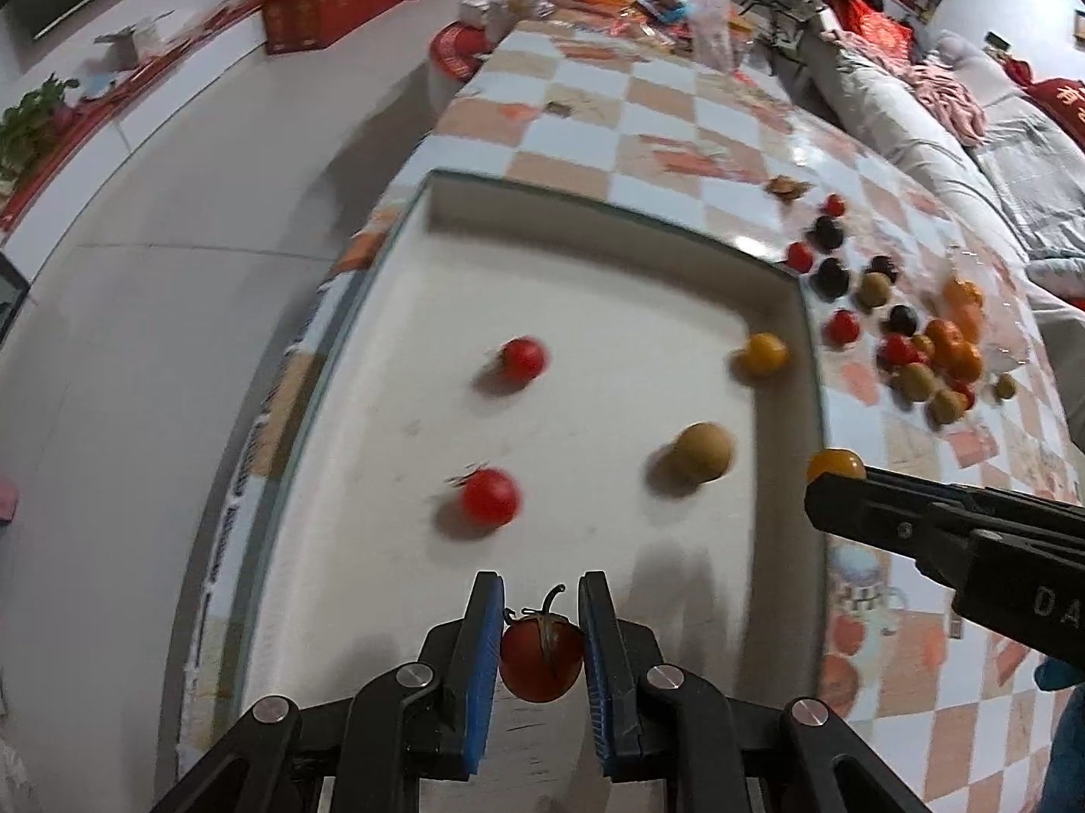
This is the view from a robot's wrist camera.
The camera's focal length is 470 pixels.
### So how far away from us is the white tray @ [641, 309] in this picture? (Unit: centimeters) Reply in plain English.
The distance between the lens and the white tray @ [641, 309] is 23.1 centimeters.

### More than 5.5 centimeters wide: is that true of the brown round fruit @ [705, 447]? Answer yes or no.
No.

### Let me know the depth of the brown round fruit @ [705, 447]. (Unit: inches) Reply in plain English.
Measured from the camera, the brown round fruit @ [705, 447] is 7.2 inches away.

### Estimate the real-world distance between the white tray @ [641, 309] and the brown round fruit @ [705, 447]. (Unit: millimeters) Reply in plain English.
Between the white tray @ [641, 309] and the brown round fruit @ [705, 447], the distance is 89 millimeters.

